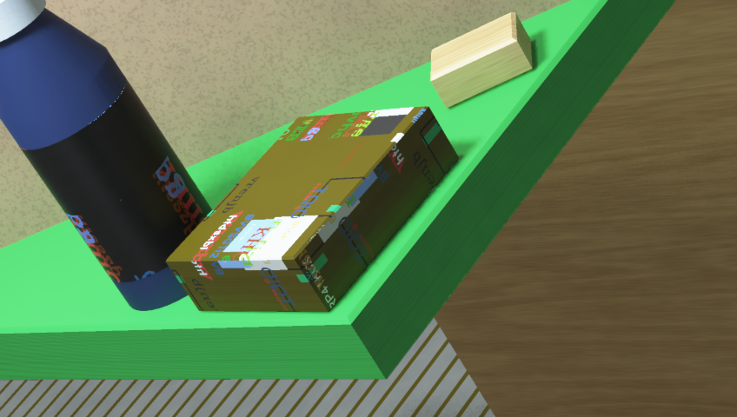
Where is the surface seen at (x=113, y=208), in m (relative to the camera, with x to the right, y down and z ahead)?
(-0.098, 0.000, 0.861)

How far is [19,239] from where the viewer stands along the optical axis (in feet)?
3.329

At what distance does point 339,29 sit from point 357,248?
0.153 metres

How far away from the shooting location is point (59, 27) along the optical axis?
33.39 inches

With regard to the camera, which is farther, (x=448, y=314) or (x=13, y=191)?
(x=448, y=314)

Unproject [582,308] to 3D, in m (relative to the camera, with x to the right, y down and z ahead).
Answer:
(0.176, 0.082, 1.849)

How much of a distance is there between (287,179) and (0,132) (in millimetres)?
185

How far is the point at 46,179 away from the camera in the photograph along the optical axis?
86.5cm

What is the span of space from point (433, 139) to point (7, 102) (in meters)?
0.161

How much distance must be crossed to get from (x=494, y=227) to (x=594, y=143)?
2.827 ft

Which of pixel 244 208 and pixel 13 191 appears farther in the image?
pixel 13 191

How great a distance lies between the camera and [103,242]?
87.2cm

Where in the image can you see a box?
[314,211]

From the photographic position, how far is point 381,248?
2.717 feet

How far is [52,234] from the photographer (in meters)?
1.002

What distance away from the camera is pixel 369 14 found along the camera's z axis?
93.8cm

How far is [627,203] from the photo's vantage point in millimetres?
1733

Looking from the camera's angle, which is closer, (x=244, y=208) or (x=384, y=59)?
(x=244, y=208)
